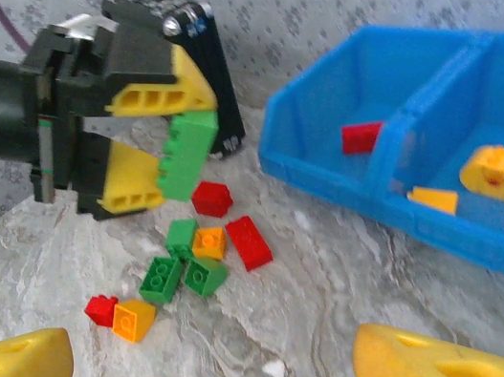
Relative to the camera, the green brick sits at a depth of 8.8 inches.
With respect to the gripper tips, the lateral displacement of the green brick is 0.5 inches to the left.
